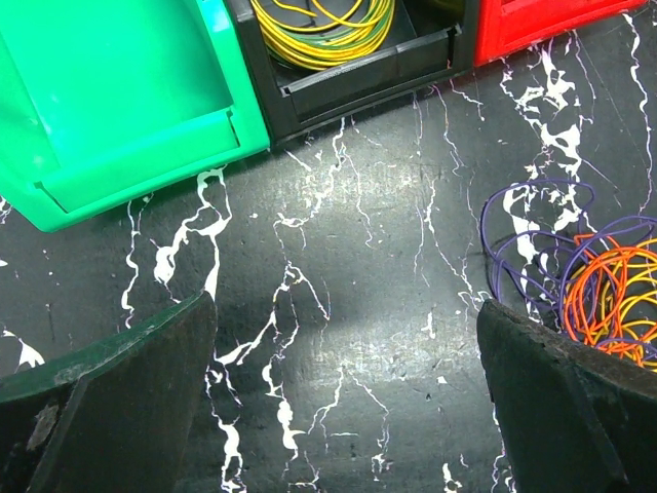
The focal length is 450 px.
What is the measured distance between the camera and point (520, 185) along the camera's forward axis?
10.90 inches

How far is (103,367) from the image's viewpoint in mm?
87

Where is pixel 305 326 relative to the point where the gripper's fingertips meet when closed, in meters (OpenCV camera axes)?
(-0.018, 0.028, 0.115)

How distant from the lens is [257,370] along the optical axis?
0.261 m

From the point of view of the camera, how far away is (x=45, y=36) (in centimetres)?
24.8

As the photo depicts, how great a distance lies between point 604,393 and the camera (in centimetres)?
7.3

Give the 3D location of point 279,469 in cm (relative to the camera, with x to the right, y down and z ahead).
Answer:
(-2.9, 13.2, 26.1)

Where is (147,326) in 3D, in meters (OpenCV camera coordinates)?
(-0.046, 0.020, 0.115)

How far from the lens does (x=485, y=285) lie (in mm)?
274

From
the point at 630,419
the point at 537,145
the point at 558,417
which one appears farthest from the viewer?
the point at 537,145

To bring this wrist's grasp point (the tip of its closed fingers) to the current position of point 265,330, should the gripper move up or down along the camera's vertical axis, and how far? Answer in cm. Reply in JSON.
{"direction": "down", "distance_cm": 3.0}

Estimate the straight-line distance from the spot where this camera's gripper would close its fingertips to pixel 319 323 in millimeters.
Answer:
119

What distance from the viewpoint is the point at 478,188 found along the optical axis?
0.275m

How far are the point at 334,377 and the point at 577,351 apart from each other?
18.8 centimetres

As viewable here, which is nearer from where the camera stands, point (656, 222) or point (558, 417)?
point (558, 417)

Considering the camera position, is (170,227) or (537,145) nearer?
(170,227)

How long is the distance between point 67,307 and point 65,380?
19.9 centimetres

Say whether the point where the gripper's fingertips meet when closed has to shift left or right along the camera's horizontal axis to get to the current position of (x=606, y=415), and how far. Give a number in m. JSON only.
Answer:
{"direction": "right", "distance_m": 0.042}

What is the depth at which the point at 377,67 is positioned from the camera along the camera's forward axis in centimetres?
22.6

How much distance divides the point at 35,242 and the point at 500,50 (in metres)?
0.278

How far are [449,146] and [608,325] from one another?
15.4 centimetres

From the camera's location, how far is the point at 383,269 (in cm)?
26.8

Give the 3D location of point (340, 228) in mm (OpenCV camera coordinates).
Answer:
(7, -11, 266)

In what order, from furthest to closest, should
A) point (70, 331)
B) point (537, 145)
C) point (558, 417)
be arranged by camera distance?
point (537, 145)
point (70, 331)
point (558, 417)

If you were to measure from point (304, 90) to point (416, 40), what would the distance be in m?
0.064

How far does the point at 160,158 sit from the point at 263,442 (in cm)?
16.8

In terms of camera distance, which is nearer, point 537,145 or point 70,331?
point 70,331
